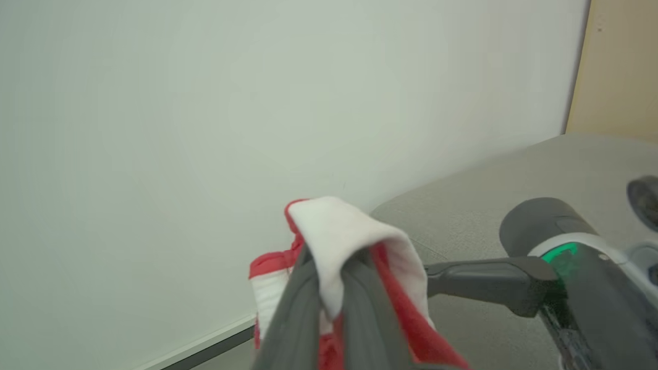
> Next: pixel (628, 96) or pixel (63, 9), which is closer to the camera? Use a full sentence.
Out of pixel (628, 96) and pixel (63, 9), closest to the camera is pixel (63, 9).
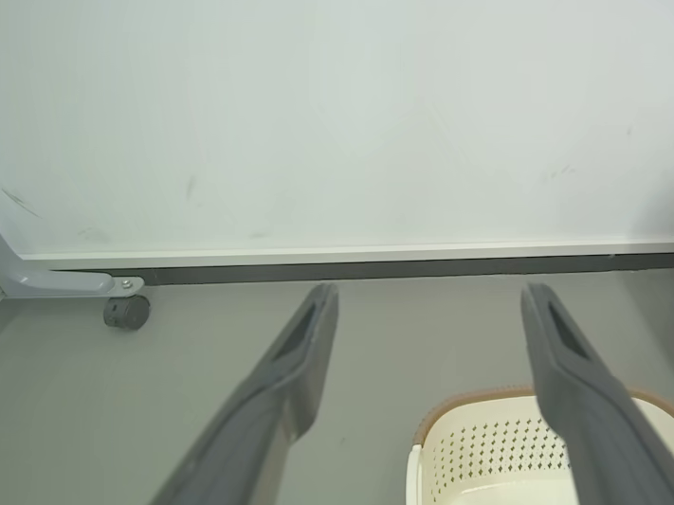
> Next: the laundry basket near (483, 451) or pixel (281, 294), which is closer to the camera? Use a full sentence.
Out of the laundry basket near (483, 451) and pixel (281, 294), closest to the camera is the laundry basket near (483, 451).
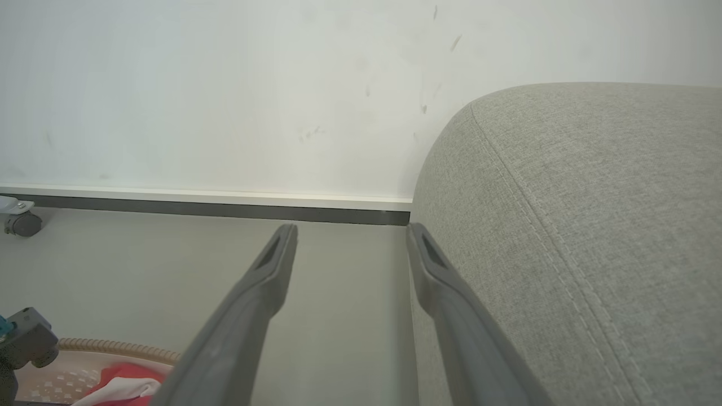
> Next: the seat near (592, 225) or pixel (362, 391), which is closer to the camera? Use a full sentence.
Out of the seat near (592, 225) and pixel (362, 391), closest to the camera is the seat near (592, 225).
